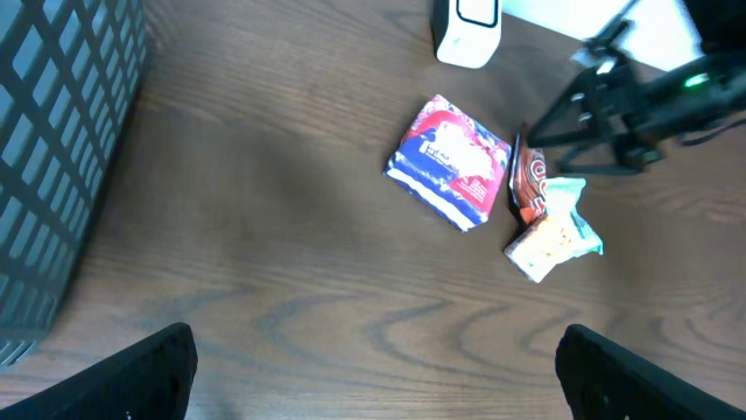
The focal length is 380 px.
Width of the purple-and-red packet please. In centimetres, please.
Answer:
13.2
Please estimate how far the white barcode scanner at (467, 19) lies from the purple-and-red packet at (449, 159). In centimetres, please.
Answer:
23.0
